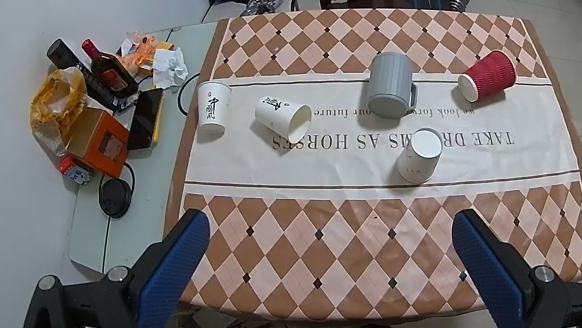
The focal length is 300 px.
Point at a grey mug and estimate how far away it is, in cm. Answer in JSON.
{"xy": [390, 87], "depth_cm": 49.5}
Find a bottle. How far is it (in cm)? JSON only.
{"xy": [108, 70], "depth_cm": 54.6}
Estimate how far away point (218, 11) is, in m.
1.220
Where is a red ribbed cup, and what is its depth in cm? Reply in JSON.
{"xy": [488, 76], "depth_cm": 50.9}
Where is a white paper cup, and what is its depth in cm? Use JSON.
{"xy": [213, 111], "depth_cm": 52.3}
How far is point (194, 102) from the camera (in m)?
0.605
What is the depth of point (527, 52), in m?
0.617
